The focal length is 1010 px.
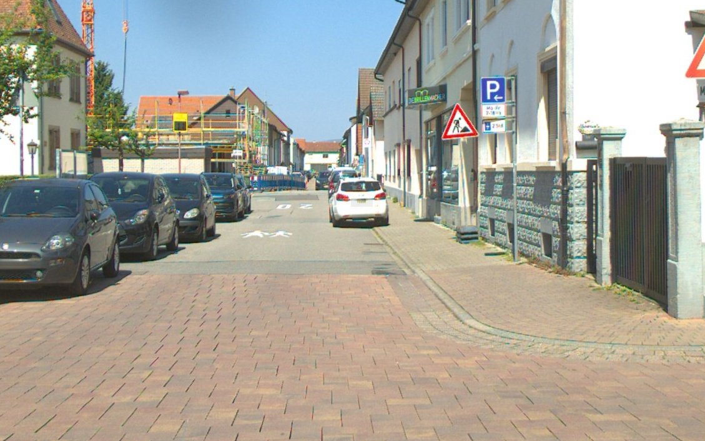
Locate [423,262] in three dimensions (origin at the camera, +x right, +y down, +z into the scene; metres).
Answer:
(1.30, 0.72, 18.33)

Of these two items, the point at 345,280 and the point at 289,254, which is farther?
the point at 289,254

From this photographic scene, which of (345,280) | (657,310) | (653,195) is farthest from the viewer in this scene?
(345,280)

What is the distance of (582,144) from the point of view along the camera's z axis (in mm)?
14059

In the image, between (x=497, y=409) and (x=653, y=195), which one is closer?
(x=497, y=409)

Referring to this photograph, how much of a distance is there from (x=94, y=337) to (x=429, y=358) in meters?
3.51

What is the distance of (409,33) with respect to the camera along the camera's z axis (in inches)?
1623

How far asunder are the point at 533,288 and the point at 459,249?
7444 millimetres

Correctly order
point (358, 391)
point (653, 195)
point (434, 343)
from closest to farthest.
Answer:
1. point (358, 391)
2. point (434, 343)
3. point (653, 195)

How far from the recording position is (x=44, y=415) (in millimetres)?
6483

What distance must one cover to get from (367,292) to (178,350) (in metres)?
5.27

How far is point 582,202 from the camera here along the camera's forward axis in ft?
46.4

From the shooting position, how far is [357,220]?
32.4 m

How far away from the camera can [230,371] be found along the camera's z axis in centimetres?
786

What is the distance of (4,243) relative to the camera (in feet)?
41.8

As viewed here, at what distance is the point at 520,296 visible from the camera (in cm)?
1251

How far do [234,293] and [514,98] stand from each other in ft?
26.2

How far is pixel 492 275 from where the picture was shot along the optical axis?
1521 centimetres

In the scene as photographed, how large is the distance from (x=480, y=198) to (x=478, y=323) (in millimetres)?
12697

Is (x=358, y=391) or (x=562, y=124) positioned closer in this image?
(x=358, y=391)

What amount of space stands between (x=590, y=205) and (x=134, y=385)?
335 inches

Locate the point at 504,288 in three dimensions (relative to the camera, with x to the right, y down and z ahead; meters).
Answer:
(2.02, 0.86, 13.33)

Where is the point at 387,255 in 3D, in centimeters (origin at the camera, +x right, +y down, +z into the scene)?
(71, 68, 2033)
